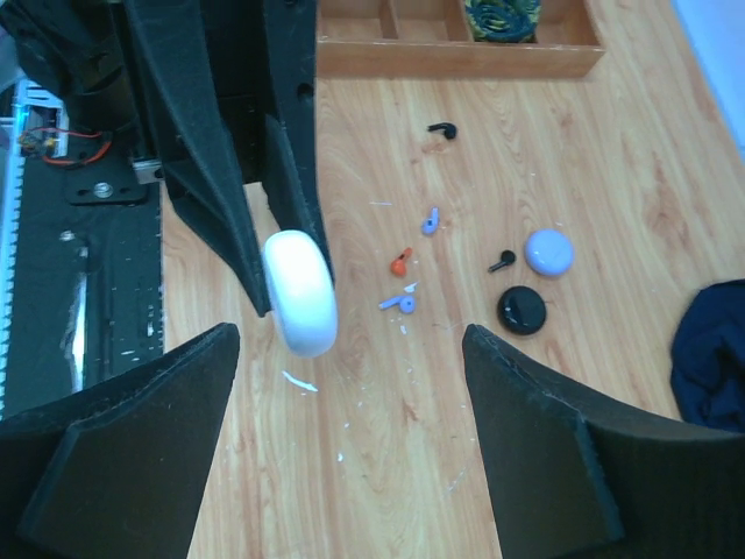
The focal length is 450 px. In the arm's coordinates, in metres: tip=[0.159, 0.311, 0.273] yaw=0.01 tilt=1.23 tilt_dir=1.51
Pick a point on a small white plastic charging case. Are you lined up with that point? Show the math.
Small white plastic charging case: at (296, 270)
Spot straight below the gripper: (300, 403)
Offset right in the picture ≈ -0.019 m
Offset up in the picture ≈ 0.023 m
Picture right, in the arm's axes = (cos(yaw), sin(yaw)) = (cos(0.01), sin(0.01)) = (1.000, 0.010)
Picture up, in the arm's axes = (-sin(yaw), cos(yaw)) = (-0.010, 1.000)
Move = offset right × picture right + offset up × picture up = -0.019 × (1.000, 0.010) + 0.023 × (-0.010, 1.000) = (-0.019, 0.023) m
New position = tip + move = (0.159, 0.311) + (-0.019, 0.023) = (0.140, 0.334) m
Distance to move = √((-0.019)² + 0.023²) = 0.030 m
Lined up (within 0.02 m)? 0.030 ≥ 0.02, so no
